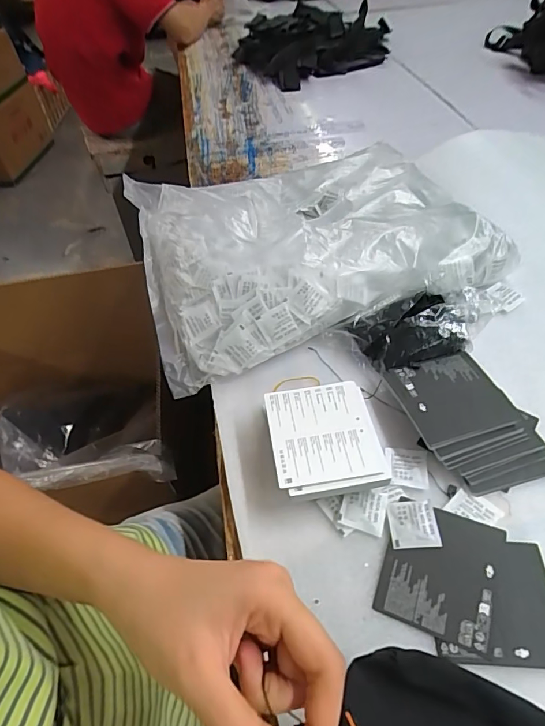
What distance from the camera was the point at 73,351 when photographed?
1067 mm

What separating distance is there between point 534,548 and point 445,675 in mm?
165

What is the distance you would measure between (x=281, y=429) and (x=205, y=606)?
0.218 m

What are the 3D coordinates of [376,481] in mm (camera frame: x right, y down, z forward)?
(90, 103, 376)

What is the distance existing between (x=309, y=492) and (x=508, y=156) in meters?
0.701

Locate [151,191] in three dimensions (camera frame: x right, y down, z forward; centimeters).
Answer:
(-18.7, -26.4, 67.2)

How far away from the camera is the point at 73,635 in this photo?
278 mm

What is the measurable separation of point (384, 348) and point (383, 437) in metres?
0.103

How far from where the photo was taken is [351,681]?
25.7 cm

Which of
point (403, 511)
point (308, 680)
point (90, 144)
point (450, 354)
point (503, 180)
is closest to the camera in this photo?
point (308, 680)

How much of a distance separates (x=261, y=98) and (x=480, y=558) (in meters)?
1.196

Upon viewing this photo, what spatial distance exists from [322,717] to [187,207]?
0.563 metres

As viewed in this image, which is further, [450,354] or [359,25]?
[359,25]

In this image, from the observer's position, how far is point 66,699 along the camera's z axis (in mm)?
253

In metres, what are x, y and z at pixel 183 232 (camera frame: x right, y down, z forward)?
(-0.117, -0.173, 0.574)

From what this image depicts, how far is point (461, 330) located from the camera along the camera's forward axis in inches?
18.86

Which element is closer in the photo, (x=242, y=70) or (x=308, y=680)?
(x=308, y=680)

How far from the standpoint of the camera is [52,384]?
1106 millimetres

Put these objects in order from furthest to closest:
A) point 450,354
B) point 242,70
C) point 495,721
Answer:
1. point 242,70
2. point 450,354
3. point 495,721

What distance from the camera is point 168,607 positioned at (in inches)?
7.89

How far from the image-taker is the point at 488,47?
57.12 inches

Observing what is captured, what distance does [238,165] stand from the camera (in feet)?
2.866

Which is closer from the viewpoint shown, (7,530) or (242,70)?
(7,530)
